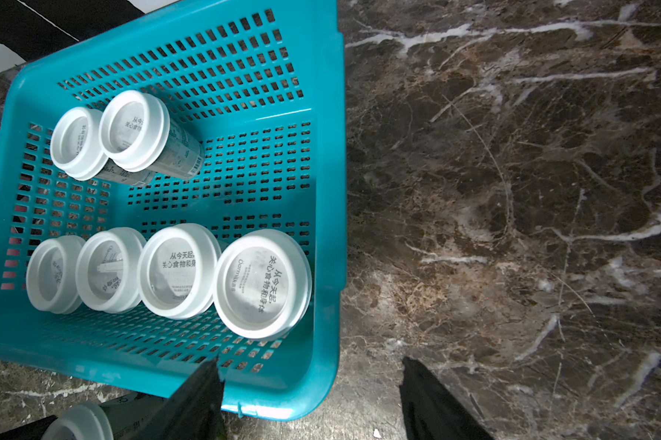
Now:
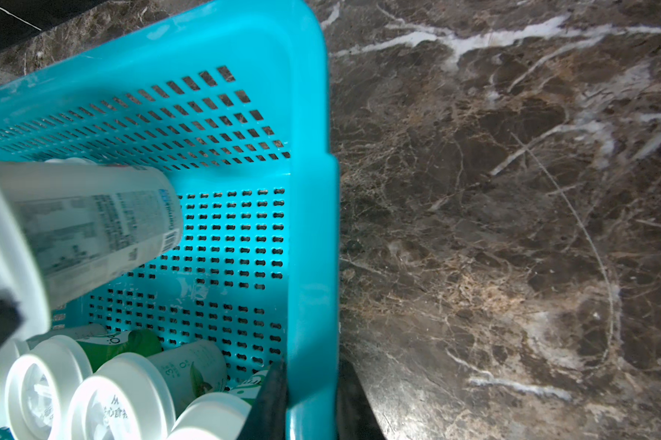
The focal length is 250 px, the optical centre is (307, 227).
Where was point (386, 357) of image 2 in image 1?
[364, 255]
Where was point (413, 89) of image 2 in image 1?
[378, 70]
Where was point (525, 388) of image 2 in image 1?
[458, 260]
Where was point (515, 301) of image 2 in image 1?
[449, 202]
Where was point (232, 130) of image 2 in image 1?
[256, 85]
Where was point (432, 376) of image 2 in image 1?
[396, 263]
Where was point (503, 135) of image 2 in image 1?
[437, 96]
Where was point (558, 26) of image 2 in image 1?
[467, 29]
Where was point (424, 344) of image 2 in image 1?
[390, 241]
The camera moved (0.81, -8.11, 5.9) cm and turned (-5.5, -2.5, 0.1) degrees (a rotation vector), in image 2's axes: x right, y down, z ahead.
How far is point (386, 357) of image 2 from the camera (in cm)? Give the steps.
In image 1: (364, 255)
Lens distortion: small, but non-square pixels can throw off triangulation
Estimated depth ~ 17.0 cm
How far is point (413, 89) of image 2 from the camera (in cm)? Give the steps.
In image 1: (378, 70)
Lens distortion: small, but non-square pixels can throw off triangulation
Estimated depth ~ 17.3 cm
